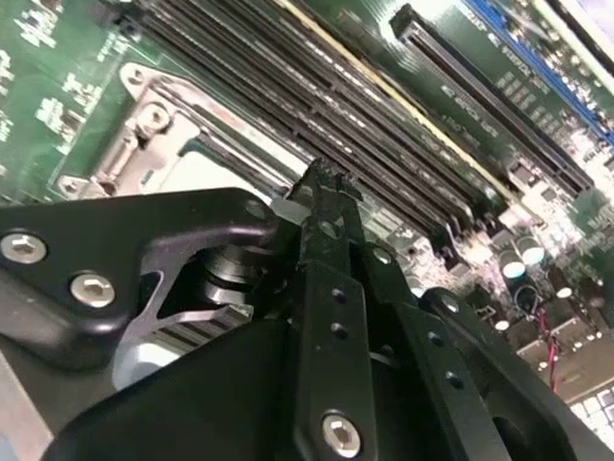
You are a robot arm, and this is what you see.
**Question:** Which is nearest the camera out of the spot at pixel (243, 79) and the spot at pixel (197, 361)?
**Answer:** spot at pixel (197, 361)

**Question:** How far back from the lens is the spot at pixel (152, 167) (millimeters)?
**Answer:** 173

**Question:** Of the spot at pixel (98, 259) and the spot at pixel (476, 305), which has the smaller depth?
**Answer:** spot at pixel (98, 259)

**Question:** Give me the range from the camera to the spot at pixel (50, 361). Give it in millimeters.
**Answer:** 67

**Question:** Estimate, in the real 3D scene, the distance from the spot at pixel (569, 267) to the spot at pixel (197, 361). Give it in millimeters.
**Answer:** 185

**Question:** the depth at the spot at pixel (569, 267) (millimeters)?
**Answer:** 207

